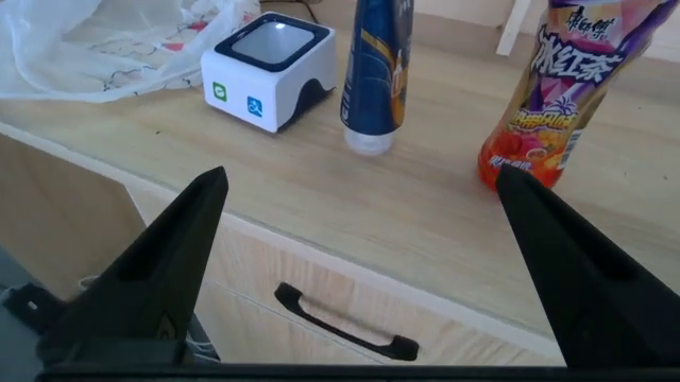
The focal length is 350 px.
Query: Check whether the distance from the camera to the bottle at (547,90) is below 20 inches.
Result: Yes
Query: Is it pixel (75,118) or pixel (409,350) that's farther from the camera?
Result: Pixel (75,118), I'd say.
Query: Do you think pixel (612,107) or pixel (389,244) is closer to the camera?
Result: Pixel (389,244) is closer.
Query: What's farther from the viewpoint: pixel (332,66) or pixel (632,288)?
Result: Probably pixel (332,66).
